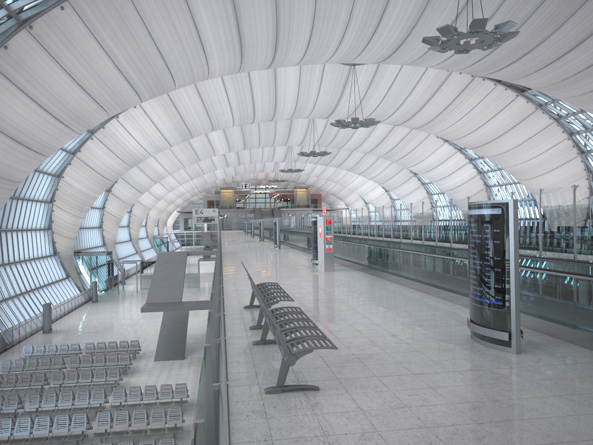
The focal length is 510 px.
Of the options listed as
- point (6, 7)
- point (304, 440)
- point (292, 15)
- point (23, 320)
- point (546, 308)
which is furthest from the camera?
point (23, 320)

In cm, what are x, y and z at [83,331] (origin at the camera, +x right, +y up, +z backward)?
(-1344, -687, -3234)

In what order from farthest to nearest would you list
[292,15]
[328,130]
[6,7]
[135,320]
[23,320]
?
1. [328,130]
2. [135,320]
3. [23,320]
4. [292,15]
5. [6,7]

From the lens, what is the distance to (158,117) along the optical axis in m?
42.2

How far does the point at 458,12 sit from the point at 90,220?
44016 millimetres

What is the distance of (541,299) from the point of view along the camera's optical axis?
7504 mm

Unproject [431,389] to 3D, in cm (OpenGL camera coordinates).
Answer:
(131, -163, -500)

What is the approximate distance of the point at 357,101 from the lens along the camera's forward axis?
152 ft

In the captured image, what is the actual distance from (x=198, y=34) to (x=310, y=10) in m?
5.76

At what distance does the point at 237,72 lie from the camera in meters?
32.2

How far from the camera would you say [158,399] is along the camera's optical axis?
59.8 feet

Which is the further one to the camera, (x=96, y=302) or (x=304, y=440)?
(x=96, y=302)

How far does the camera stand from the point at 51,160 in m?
38.1

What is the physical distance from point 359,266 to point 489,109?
34.8 meters

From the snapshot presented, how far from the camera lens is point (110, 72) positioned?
84.1ft

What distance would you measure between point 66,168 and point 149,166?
64.7ft

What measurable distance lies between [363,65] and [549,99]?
16031mm

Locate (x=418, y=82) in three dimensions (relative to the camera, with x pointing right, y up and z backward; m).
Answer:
(10.45, 11.93, -43.81)

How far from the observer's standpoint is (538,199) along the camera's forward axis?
9995 millimetres

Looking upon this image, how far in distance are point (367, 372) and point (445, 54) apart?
29945mm

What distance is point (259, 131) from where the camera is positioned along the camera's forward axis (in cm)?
6204

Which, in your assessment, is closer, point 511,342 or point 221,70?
point 511,342
